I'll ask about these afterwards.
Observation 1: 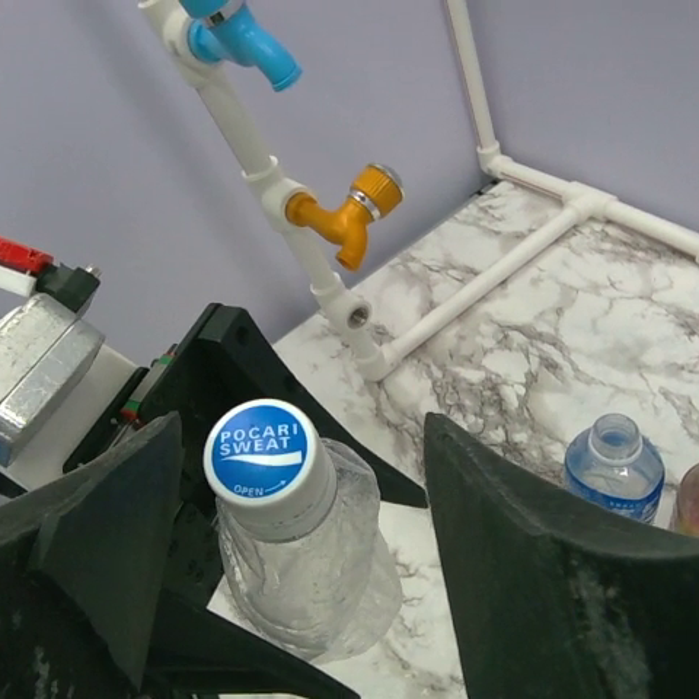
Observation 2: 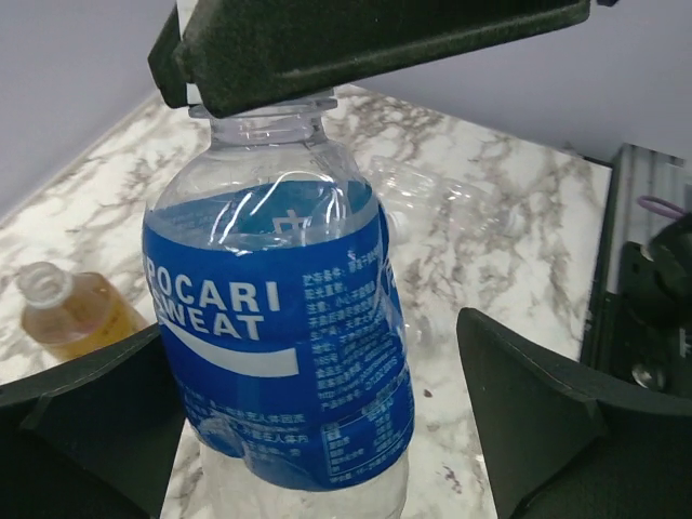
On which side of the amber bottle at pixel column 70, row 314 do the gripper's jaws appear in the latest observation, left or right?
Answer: right
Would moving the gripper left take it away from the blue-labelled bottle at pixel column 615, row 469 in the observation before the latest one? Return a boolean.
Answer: true
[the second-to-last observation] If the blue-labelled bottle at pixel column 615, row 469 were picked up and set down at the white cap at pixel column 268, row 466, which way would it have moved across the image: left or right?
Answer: left
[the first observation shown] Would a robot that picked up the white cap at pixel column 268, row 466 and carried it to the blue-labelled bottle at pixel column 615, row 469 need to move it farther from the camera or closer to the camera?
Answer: farther
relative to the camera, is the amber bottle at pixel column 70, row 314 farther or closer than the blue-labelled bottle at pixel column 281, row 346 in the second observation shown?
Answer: farther
